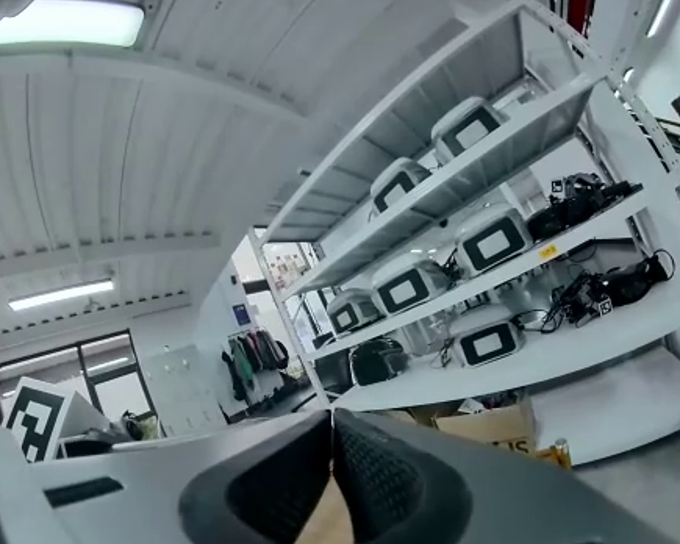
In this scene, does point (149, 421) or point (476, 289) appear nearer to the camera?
point (476, 289)

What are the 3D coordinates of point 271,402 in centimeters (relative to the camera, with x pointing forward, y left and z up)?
(360.4, 118.7, -223.2)

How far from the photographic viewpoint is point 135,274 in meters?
2.65

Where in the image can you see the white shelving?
(582,230)

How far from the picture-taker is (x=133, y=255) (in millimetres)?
2066

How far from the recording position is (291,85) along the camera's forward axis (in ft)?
5.30

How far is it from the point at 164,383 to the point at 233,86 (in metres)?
3.69

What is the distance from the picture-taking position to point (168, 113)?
1.30m

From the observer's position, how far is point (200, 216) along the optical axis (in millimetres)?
2481

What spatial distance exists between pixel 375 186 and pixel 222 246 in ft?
8.30

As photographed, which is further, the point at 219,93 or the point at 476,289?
the point at 219,93

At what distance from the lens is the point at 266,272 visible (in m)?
1.55

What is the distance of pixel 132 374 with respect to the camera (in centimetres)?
284.4

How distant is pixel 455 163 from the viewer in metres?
0.79

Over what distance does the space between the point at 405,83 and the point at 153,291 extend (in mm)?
4267

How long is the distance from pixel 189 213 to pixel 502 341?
2922 millimetres

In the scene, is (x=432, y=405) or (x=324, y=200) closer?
(x=432, y=405)

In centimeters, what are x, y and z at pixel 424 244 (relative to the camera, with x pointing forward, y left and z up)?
(154.1, -56.2, 18.8)
